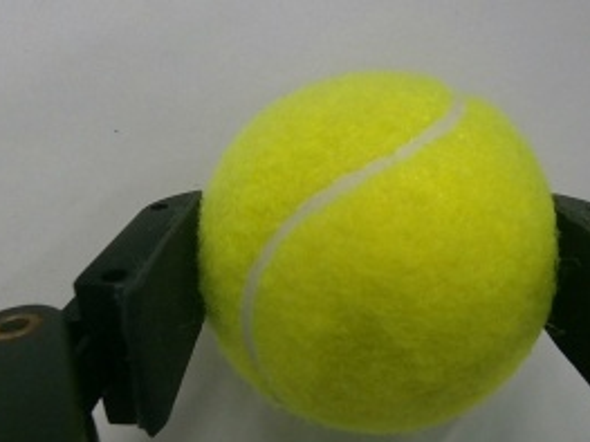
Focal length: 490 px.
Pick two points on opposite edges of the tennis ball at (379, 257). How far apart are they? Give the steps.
True size ≈ 5.1 cm
Endpoints: (379, 72), (379, 431)
Apparent size = 431 - 72 = 359 px
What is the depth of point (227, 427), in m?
0.108
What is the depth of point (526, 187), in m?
0.066
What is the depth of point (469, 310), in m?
0.061
